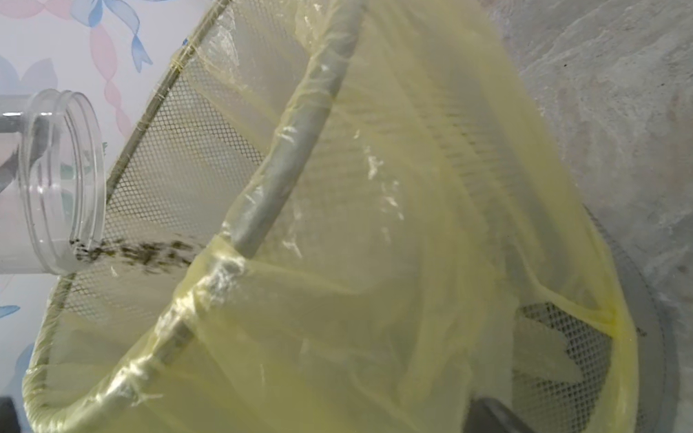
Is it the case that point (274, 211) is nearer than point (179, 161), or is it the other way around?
point (274, 211)

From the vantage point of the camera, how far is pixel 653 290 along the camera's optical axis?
32.7 centimetres

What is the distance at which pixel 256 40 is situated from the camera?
29.9 centimetres

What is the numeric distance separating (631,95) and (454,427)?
0.325 metres

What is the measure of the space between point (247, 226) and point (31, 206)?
0.423 feet

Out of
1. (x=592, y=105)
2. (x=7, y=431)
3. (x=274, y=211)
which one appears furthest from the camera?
(x=592, y=105)

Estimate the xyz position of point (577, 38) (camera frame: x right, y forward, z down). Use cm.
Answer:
(20.1, 45.1, -15.2)

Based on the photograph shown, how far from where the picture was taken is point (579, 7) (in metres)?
0.465

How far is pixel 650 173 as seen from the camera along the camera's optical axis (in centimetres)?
35.8

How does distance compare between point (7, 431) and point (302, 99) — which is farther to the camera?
point (302, 99)

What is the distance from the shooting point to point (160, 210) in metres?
0.323

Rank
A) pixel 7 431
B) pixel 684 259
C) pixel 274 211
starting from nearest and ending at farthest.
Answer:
pixel 7 431 → pixel 274 211 → pixel 684 259

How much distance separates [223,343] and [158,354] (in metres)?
0.018

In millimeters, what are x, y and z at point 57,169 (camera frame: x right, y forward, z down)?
(-130, 187, -19)

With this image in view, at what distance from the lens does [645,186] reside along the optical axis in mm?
355

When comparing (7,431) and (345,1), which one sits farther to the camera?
(345,1)

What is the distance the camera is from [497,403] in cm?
10.0

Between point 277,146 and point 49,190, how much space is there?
12.8 centimetres

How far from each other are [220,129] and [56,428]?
22.8cm

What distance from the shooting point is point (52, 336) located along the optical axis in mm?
238

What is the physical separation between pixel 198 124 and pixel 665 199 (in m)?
0.315

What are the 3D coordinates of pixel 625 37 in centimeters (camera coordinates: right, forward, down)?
(22.0, 41.8, -13.9)

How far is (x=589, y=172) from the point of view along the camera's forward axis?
38.8 cm
